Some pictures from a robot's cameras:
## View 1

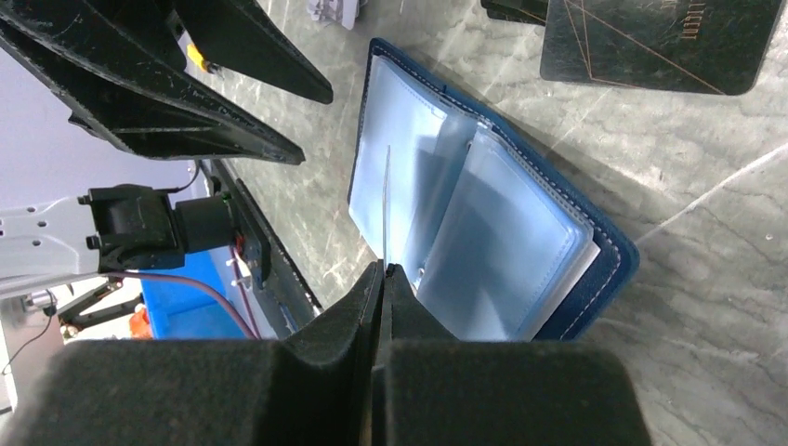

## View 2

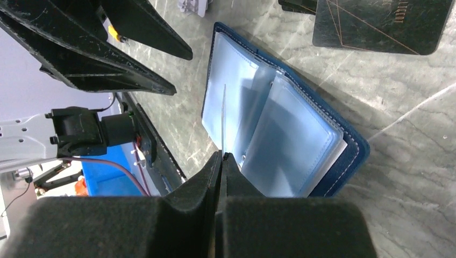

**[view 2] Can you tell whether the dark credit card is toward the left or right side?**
right

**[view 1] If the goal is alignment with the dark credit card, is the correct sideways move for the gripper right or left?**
right

